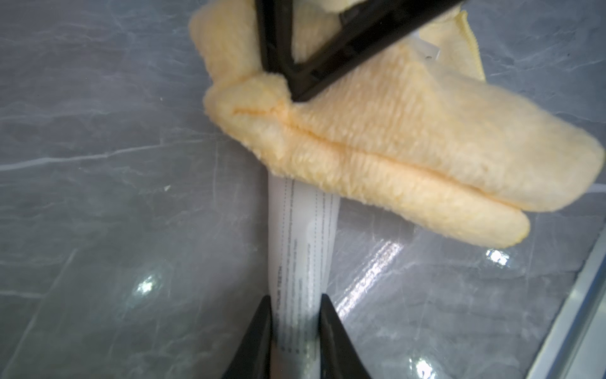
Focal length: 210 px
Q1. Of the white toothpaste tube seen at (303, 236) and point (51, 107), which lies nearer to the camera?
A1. the white toothpaste tube seen at (303, 236)

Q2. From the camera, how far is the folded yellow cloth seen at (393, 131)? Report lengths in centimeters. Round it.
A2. 7cm

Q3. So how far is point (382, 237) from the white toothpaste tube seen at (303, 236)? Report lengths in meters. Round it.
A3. 0.06m

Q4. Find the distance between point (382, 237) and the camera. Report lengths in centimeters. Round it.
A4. 12cm

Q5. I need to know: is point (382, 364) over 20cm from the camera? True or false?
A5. false

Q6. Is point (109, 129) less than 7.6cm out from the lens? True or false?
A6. false

